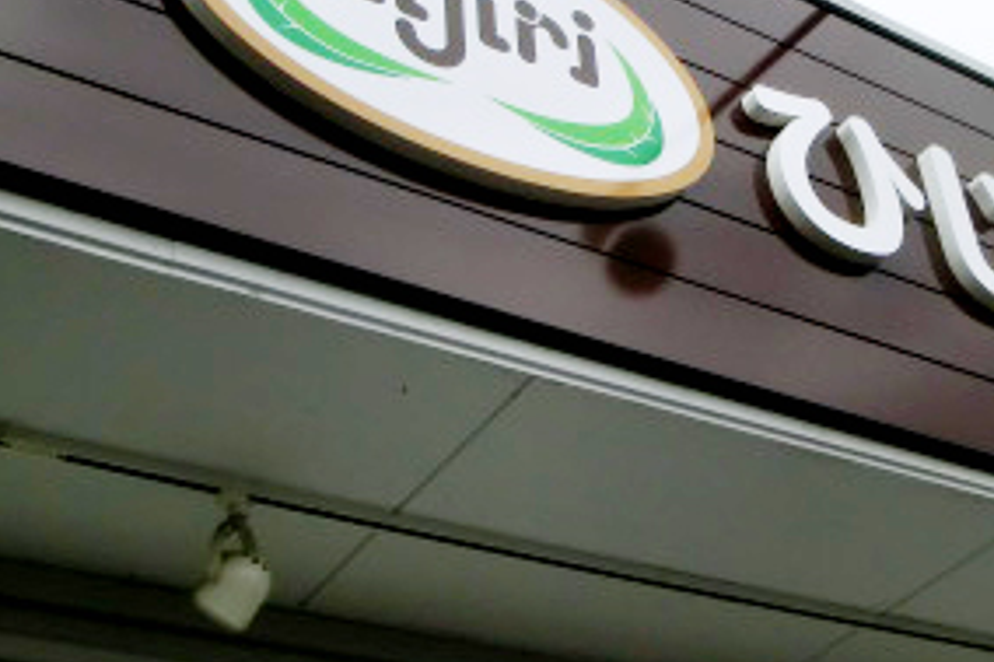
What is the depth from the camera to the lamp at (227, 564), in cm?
203.1
